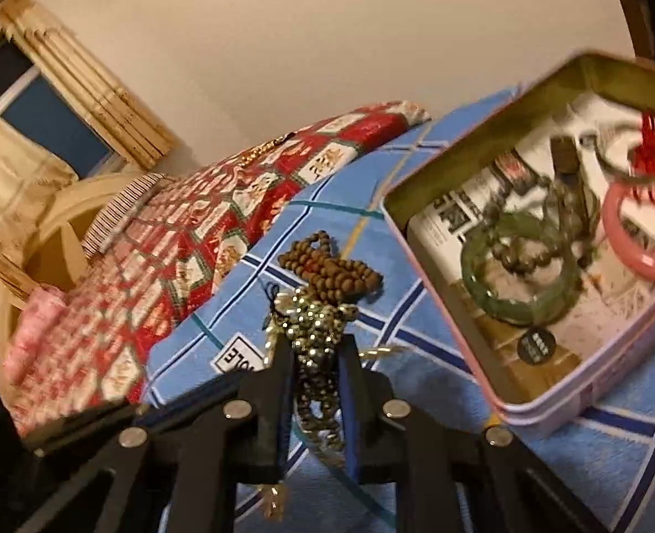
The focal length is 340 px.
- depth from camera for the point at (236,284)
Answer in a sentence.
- The range from the camera to the point at (236,284) is 309 millimeters.
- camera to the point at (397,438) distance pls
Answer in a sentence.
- The z-distance from the camera to the point at (397,438) is 71 millimeters.
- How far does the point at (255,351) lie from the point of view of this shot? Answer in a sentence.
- The distance between the lens and the point at (255,351) is 249 millimeters.
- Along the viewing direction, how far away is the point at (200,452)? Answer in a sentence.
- The depth at the point at (200,452) is 58 millimeters.
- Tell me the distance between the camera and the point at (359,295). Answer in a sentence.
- In camera coordinates, the point at (359,295) has a depth of 220 millimeters.
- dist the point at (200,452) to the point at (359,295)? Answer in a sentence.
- distance from the point at (200,452) to the point at (359,295) is roughly 170 millimeters
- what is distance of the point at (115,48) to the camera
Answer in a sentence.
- Along the camera's viewing axis, the point at (115,48) is 1571 millimeters out.
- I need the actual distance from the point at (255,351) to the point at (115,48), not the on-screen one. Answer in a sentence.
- The distance from the point at (255,351) to the point at (115,48) is 2402 millimeters.
